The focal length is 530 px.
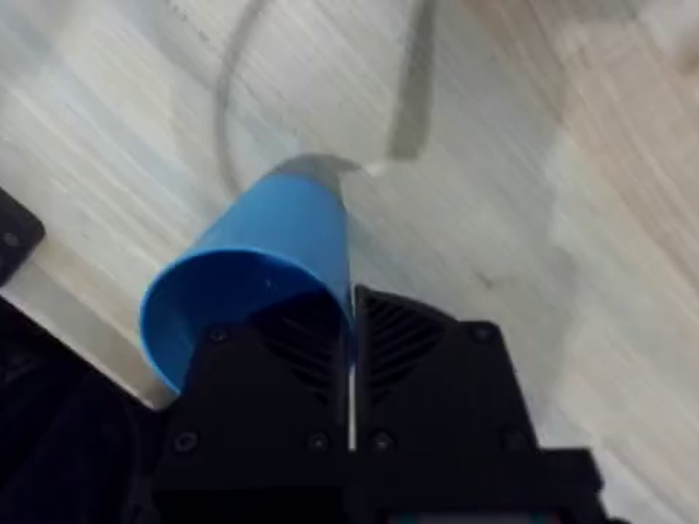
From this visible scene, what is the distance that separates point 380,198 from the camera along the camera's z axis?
262 mm

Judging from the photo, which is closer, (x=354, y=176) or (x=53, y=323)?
(x=354, y=176)

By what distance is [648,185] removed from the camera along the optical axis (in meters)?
0.243

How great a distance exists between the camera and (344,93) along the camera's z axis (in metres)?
0.239

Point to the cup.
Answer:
(261, 262)

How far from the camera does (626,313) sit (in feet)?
0.911

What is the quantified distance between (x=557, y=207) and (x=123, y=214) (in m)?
0.223

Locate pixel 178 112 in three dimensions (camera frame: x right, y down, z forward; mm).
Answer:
(-82, -71, 253)

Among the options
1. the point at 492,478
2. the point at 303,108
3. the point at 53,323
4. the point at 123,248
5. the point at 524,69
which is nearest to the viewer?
the point at 492,478

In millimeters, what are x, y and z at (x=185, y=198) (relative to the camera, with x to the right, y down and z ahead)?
(-85, -33, 276)

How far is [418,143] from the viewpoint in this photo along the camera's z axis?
9.69 inches

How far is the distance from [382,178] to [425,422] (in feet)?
0.512

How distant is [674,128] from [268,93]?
0.178 m

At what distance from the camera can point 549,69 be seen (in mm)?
223

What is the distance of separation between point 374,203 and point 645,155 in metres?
0.123

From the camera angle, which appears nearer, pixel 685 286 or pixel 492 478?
pixel 492 478

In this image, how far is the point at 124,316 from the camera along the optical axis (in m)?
0.322

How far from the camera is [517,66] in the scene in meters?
0.224
